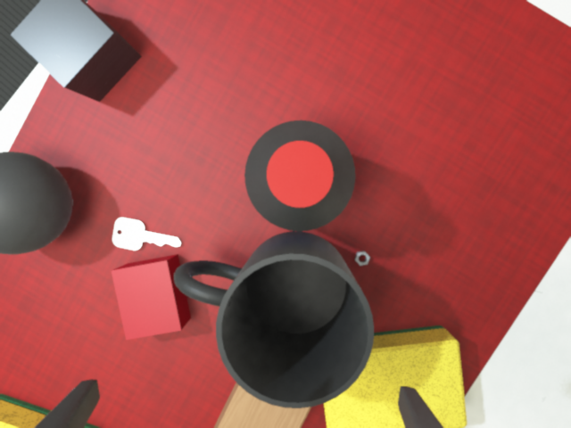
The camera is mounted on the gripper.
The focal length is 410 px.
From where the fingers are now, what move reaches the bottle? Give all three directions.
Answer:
right by 18 millimetres, up by 50 millimetres and forward by 78 millimetres
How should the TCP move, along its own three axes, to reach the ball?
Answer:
left by 149 millimetres, up by 16 millimetres and forward by 142 millimetres
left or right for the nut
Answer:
right
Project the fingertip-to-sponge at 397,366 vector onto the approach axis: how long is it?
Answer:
approximately 130 millimetres
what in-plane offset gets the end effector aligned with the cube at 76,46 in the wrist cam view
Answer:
left by 122 millimetres and up by 109 millimetres
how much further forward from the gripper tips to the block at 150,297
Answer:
approximately 152 millimetres
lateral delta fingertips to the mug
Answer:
right by 12 millimetres
